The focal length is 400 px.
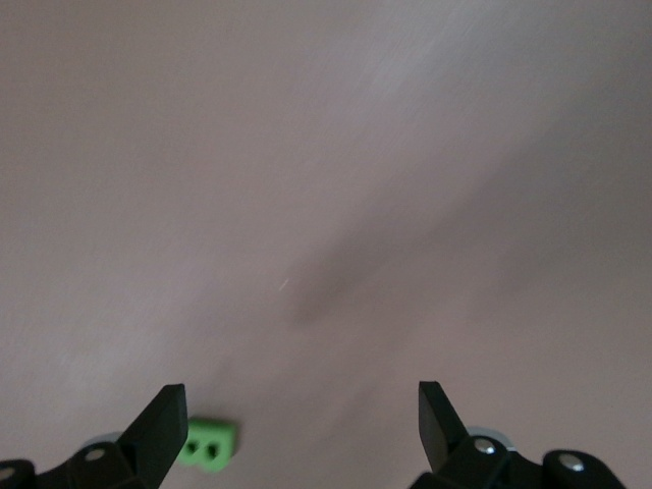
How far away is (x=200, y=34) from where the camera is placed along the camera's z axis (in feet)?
0.671

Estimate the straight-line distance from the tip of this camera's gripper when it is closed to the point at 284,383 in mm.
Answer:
65

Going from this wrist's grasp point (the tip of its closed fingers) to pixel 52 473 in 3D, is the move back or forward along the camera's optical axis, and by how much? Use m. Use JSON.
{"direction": "back", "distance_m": 0.060}

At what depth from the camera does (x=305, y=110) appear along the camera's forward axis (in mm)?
207

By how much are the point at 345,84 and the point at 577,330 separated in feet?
0.603

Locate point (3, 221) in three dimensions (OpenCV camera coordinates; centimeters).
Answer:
(-18.2, -1.4, 21.9)

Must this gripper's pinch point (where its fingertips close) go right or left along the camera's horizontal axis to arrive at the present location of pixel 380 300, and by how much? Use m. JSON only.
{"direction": "right", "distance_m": 0.040}

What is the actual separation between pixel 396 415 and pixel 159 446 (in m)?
0.140

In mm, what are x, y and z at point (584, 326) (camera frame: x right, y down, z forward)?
(141, 44, 215)

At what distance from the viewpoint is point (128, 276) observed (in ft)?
0.722

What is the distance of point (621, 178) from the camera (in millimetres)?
206

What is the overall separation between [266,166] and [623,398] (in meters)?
0.237

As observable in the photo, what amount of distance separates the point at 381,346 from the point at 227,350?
0.285ft

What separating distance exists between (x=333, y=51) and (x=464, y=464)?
7.50 inches

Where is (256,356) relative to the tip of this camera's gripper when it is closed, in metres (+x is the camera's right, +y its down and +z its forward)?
(-0.030, 0.002, 0.059)

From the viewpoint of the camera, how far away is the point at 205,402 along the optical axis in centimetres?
22.7

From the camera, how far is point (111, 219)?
217mm

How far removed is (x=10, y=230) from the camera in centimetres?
21.9

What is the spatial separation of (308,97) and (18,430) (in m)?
0.257

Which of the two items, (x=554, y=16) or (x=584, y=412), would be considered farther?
(x=584, y=412)

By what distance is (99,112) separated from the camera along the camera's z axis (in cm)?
21.1

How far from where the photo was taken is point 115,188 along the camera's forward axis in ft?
0.705

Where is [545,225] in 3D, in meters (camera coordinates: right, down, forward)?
(0.116, -0.011, 0.210)
